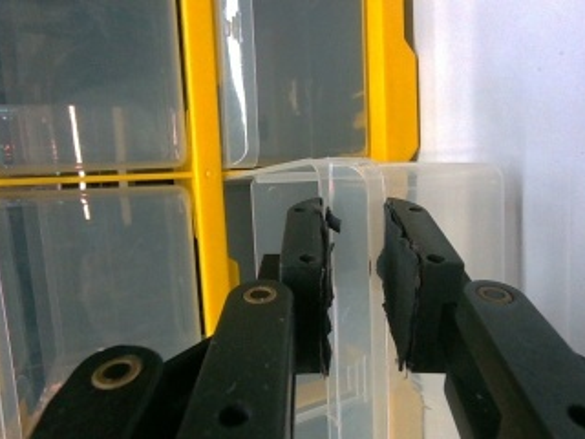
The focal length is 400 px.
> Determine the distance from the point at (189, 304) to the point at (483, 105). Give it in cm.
roughly 16.1 cm
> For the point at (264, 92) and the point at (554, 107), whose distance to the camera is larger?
the point at (264, 92)
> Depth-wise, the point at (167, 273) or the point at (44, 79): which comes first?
the point at (44, 79)
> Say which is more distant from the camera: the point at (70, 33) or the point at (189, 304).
the point at (189, 304)
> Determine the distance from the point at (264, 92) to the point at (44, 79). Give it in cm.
roughly 8.6 cm
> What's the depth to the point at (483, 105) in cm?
roughly 17.4 cm
